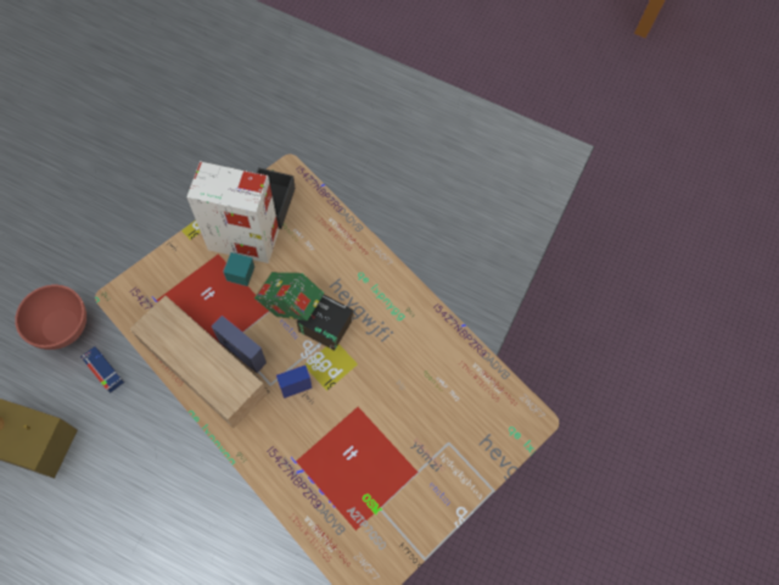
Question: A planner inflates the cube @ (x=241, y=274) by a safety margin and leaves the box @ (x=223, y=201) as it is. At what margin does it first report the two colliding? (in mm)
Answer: about 9 mm

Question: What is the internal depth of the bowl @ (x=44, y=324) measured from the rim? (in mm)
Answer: about 42 mm

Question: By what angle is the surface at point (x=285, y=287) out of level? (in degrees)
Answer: about 45 deg

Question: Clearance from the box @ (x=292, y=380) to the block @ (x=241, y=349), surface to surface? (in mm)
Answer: about 37 mm

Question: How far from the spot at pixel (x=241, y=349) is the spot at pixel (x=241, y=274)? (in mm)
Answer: about 132 mm

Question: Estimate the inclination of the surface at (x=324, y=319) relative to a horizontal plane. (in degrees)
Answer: about 0 deg

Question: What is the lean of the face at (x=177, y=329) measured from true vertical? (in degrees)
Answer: about 90 deg

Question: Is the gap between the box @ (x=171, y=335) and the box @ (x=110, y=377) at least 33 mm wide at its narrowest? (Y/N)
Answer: Y

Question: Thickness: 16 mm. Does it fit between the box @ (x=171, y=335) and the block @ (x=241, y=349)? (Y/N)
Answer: N

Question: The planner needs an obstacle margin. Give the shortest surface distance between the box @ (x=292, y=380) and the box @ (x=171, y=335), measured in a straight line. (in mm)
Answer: about 20 mm

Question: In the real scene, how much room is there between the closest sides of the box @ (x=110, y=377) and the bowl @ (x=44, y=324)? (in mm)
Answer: about 22 mm

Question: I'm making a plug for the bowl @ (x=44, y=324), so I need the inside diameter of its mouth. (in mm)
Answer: about 88 mm

